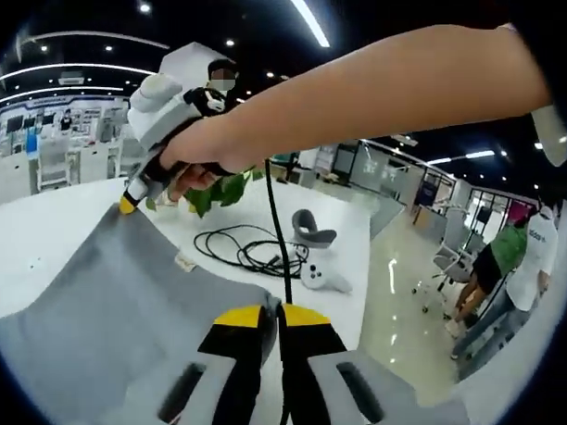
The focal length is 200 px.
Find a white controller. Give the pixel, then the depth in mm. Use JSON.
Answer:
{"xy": [321, 276], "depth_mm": 440}

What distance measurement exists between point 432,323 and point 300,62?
14.711 feet

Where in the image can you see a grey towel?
(110, 296)

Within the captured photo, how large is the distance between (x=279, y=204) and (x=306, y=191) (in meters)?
0.587

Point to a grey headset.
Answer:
(311, 227)

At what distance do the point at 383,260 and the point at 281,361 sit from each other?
2.843m

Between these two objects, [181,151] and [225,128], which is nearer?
[225,128]

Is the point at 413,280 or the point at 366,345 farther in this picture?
the point at 413,280

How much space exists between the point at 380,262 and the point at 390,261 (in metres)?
0.250

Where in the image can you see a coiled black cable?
(245, 255)

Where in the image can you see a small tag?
(184, 261)

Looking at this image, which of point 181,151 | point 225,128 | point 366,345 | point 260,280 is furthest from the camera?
point 366,345

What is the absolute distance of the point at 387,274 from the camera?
7.366 feet

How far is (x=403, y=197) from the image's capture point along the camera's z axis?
5.611 m

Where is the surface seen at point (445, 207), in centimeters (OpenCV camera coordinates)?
(523.5, -18.9, 477.2)

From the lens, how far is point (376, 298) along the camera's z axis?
1756mm

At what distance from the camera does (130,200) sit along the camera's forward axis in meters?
0.203

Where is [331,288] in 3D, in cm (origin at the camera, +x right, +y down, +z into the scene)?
(11.9, 18.8, 45.5)

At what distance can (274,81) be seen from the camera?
3853mm

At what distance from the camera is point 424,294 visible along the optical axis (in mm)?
1860

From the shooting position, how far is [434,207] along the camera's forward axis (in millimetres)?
5020

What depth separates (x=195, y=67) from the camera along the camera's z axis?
233.1cm
